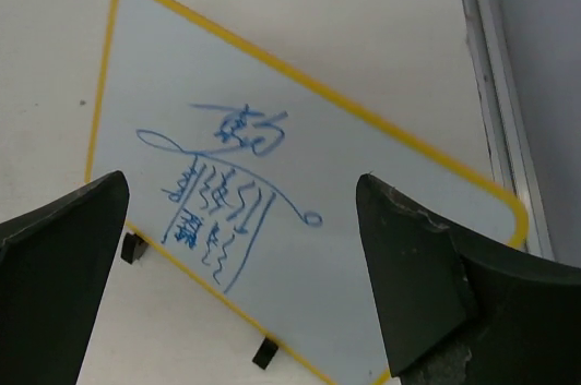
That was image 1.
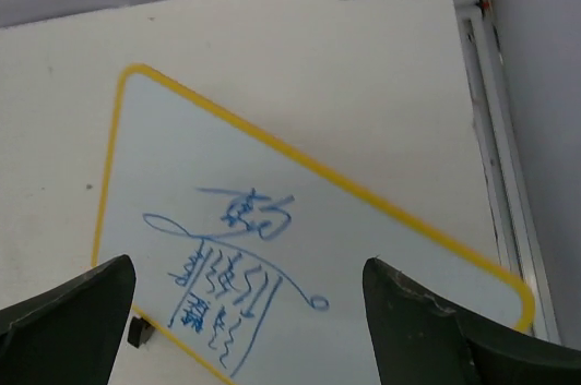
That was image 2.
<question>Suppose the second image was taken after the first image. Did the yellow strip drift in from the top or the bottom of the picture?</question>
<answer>the top</answer>
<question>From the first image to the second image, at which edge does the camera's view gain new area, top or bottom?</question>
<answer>top</answer>
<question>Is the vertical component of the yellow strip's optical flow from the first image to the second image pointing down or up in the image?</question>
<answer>down</answer>
